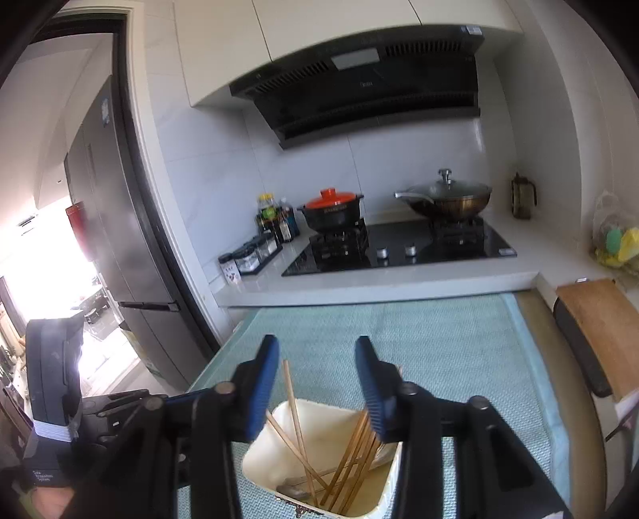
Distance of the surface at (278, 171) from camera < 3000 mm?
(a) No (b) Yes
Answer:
b
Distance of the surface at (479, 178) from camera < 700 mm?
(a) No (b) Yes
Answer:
a
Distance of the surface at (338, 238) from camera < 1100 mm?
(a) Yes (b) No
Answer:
a
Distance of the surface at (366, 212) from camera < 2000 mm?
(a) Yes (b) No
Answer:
a
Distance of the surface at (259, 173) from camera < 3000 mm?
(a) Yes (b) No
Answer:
a
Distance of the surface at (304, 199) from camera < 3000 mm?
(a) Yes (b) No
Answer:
a
